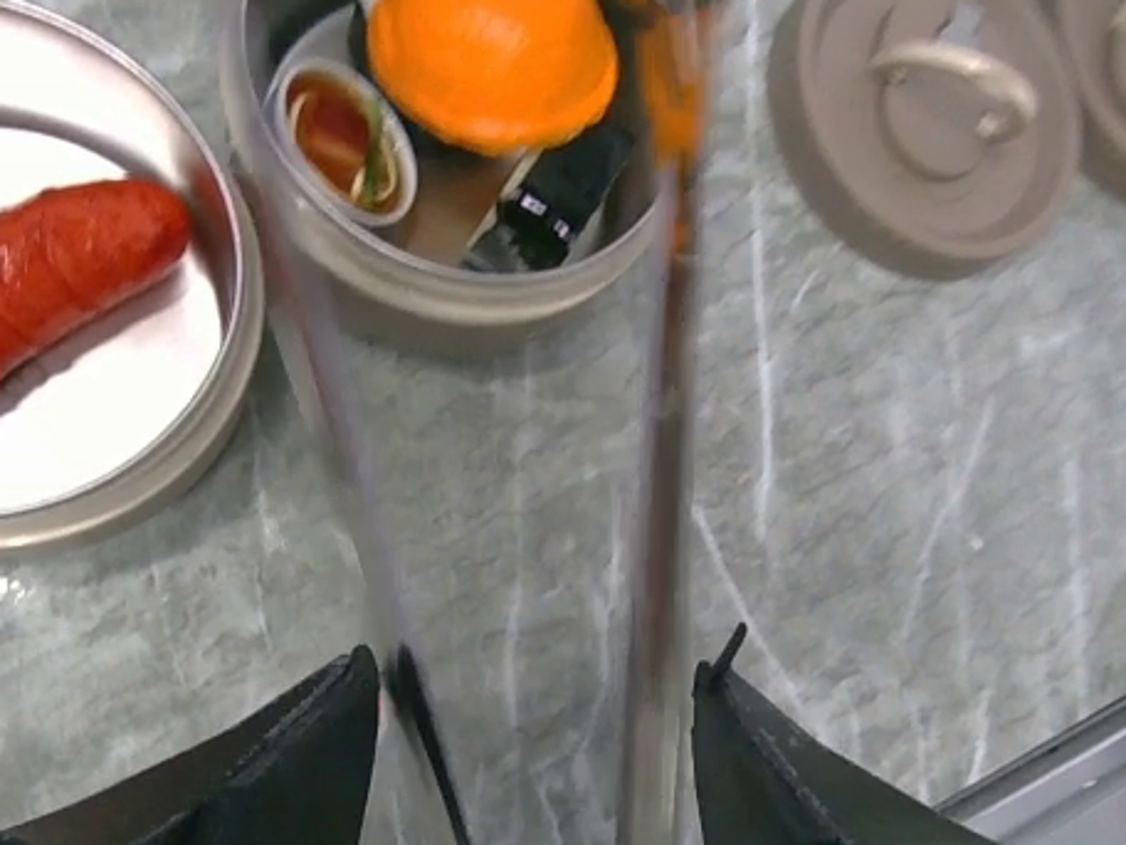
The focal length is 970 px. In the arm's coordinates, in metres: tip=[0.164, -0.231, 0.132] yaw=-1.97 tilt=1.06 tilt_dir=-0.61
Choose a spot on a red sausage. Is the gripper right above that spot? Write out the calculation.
Red sausage: at (35, 273)
Going straight down, the gripper lands at: (391, 685)
Gap right in the picture ≈ -0.088 m
Gap up in the picture ≈ 0.089 m
Picture right, in the arm's axes = (cos(yaw), sin(yaw)) = (cos(-1.97), sin(-1.97)) = (-0.389, -0.921)
Picture up, in the arm's axes = (-sin(yaw), cos(yaw)) = (0.921, -0.389)
Move = gap right × picture right + gap up × picture up = -0.088 × (-0.389, -0.921) + 0.089 × (0.921, -0.389) = (0.116, 0.046) m
Goal = tip + move = (0.164, -0.231) + (0.116, 0.046) = (0.280, -0.185) m
Length of the move = √(0.116² + 0.046²) = 0.125 m
Lined up (within 0.02 m)? 0.125 ≥ 0.02, so no
